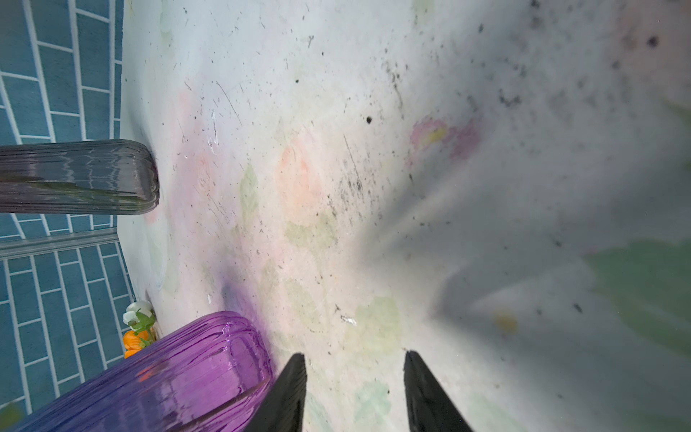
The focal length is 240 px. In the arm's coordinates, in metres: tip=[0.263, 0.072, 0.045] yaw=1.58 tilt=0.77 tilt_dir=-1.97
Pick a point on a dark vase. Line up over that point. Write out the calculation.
Dark vase: at (87, 177)
Going straight down, the gripper lands at: (398, 320)
Gap right in the picture ≈ -0.426 m
Gap up in the picture ≈ 0.062 m
Picture right, in the arm's axes = (cos(yaw), sin(yaw)) = (cos(1.58), sin(1.58)) = (-0.009, 1.000)
Picture up, in the arm's axes = (-sin(yaw), cos(yaw)) = (-1.000, -0.009)
Move = gap right * picture right + gap up * picture up = -0.426 * (-0.009, 1.000) + 0.062 * (-1.000, -0.009) = (-0.058, -0.427) m
New position = tip + move = (0.263, 0.072) + (-0.058, -0.427) = (0.205, -0.355) m
Distance to move = sqrt((-0.058)^2 + (-0.427)^2) = 0.431 m
Already lined up (within 0.02 m)? 0.431 >= 0.02, so no
